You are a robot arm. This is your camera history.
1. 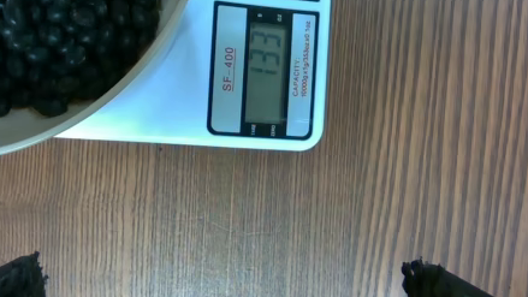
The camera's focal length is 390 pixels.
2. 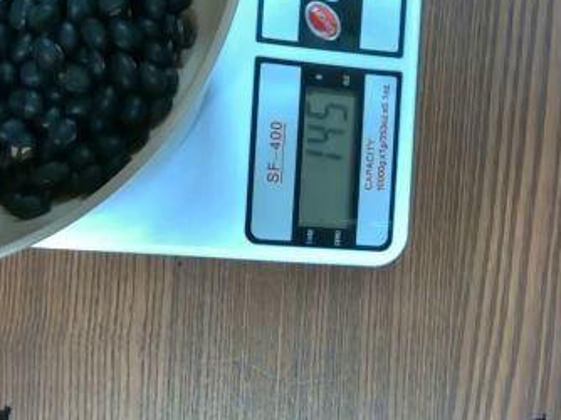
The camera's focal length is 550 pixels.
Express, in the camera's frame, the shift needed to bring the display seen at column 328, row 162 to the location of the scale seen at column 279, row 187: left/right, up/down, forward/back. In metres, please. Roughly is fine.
0.02 metres to the left; 0.01 metres down; 0.00 metres back
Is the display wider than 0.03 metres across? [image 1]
Nope
